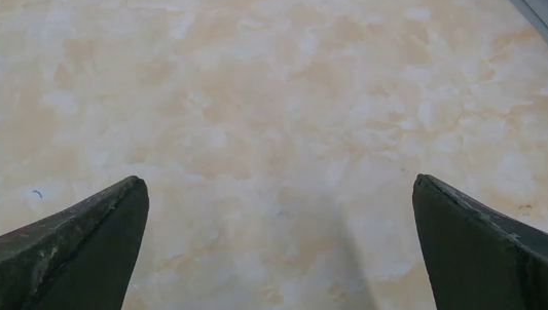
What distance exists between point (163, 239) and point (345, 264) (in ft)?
0.285

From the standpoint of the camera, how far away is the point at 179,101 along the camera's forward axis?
0.257 meters

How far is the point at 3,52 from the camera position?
0.280 meters

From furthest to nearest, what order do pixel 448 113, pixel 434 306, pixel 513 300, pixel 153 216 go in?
pixel 448 113
pixel 153 216
pixel 434 306
pixel 513 300

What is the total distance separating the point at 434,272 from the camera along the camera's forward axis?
13.1cm

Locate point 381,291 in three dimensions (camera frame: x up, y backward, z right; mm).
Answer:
(-61, -201, 49)

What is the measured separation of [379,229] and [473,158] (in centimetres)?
6.6

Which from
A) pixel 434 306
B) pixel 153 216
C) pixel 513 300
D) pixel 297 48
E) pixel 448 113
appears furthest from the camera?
pixel 297 48

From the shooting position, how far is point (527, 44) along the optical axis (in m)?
0.269

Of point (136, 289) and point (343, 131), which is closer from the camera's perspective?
point (136, 289)

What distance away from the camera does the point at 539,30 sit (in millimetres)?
276

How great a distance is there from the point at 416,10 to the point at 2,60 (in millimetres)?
267

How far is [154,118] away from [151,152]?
22mm

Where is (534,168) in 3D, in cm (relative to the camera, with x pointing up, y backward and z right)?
(-0.7, -22.7, 13.6)

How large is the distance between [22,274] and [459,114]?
0.742 feet

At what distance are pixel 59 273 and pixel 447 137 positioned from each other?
20.3cm

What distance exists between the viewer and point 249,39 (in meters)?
0.279

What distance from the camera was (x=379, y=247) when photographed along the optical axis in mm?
211

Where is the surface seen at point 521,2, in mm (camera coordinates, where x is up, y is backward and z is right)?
(104, -288, 169)

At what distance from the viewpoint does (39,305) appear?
0.087m

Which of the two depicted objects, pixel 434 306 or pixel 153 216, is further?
pixel 153 216

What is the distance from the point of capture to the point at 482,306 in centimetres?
9.9

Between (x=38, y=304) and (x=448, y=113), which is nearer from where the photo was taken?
(x=38, y=304)
